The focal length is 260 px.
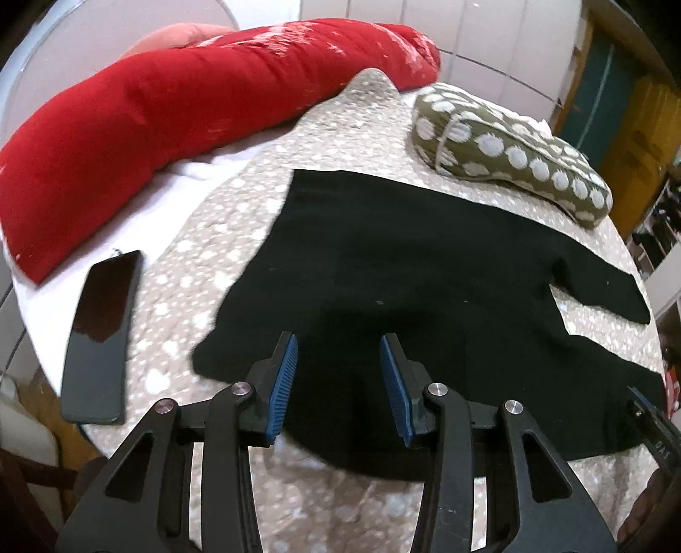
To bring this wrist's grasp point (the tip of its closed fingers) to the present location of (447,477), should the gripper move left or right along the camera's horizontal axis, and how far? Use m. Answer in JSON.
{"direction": "right", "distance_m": 0.026}

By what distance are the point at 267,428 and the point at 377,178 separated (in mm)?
277

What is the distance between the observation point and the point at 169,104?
0.654 ft

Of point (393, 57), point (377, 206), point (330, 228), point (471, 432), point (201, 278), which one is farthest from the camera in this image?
point (393, 57)

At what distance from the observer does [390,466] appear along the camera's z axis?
121mm

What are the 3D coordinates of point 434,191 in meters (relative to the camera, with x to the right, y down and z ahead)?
(0.115, -0.103, 0.284)

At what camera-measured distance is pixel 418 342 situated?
0.535 ft

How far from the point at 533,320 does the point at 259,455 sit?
9.14 inches

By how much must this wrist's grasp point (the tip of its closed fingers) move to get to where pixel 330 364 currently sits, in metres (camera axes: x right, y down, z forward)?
(-0.004, 0.017, 0.020)

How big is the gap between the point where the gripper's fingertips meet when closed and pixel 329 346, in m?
0.03

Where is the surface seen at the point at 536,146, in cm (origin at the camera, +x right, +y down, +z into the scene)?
(30.7, -20.2, 27.8)

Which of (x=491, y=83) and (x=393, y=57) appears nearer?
(x=393, y=57)

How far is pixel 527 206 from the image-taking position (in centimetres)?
31.9

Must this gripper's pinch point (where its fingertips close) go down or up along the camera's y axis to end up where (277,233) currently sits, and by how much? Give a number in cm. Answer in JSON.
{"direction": "up", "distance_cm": 7.4}

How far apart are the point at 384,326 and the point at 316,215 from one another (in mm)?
122

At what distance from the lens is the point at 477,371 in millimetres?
152

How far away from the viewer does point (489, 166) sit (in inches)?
11.78

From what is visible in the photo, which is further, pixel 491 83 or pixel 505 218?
pixel 491 83

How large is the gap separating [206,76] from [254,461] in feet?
1.23

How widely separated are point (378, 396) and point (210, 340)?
4.38 inches

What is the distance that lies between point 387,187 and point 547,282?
206 mm

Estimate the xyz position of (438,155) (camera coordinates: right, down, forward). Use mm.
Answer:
(143, -173, 321)

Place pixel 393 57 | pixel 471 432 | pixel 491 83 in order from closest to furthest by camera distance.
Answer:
pixel 471 432, pixel 393 57, pixel 491 83

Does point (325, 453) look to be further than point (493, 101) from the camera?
No

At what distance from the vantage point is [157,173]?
0.902ft

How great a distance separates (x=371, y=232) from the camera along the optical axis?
226 mm

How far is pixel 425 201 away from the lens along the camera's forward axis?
26.4 centimetres
